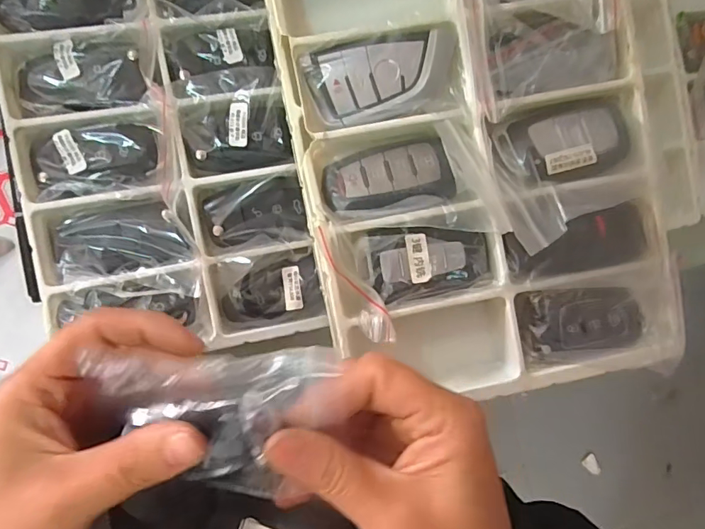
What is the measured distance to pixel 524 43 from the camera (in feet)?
0.771

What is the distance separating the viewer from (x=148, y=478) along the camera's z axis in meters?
0.161

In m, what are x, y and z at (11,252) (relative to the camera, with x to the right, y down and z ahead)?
(-0.193, -0.007, 0.272)

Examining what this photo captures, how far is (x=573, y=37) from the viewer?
23.6cm

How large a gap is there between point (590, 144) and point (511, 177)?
1.69 inches

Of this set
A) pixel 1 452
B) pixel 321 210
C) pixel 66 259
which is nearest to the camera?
pixel 1 452

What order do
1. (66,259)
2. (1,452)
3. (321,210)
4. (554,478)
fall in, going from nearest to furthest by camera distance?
1. (1,452)
2. (321,210)
3. (66,259)
4. (554,478)

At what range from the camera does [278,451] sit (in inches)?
6.60

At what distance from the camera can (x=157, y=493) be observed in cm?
29.1

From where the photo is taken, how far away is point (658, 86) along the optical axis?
30.0cm

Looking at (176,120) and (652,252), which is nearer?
(652,252)

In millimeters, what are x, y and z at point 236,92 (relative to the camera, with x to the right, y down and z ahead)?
(-66, -99, 275)

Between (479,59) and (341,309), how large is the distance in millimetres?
138

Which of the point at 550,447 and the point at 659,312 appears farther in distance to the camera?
the point at 550,447

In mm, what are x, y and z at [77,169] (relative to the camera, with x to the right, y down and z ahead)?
(-151, -52, 264)

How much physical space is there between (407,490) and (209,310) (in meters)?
0.158

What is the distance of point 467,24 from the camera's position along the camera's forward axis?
0.762 feet

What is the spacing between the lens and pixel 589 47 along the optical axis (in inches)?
9.41

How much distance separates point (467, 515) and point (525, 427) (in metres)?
1.209

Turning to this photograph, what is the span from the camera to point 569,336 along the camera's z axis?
0.814 ft

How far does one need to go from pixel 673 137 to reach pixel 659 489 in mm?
1436

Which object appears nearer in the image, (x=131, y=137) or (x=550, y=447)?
(x=131, y=137)

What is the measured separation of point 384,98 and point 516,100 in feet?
0.214
